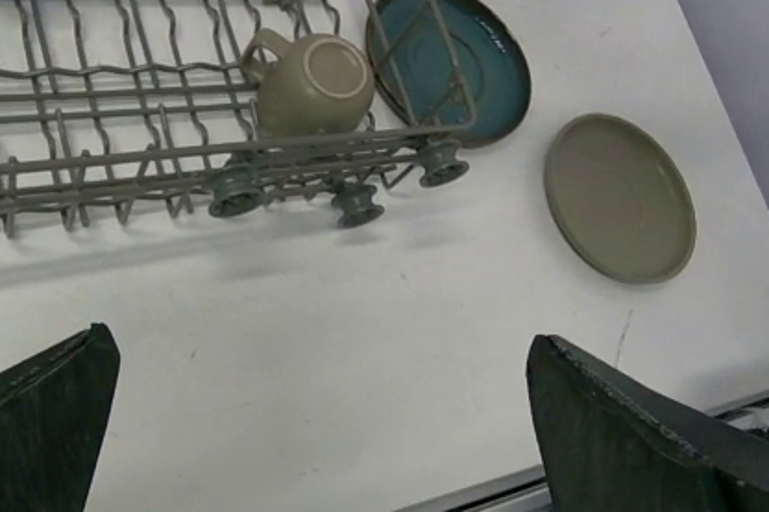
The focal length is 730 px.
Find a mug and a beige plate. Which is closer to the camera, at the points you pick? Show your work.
Mug: pixel (320, 85), depth ≈ 41.6 cm
Beige plate: pixel (620, 200), depth ≈ 56.9 cm
Depths: 41.6 < 56.9
Closer to the camera: mug
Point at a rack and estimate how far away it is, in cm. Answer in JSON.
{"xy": [85, 95], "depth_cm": 41.6}
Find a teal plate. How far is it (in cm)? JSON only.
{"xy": [492, 63], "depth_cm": 56.2}
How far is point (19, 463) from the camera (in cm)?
10.7
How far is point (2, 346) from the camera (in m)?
0.359
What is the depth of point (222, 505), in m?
0.377
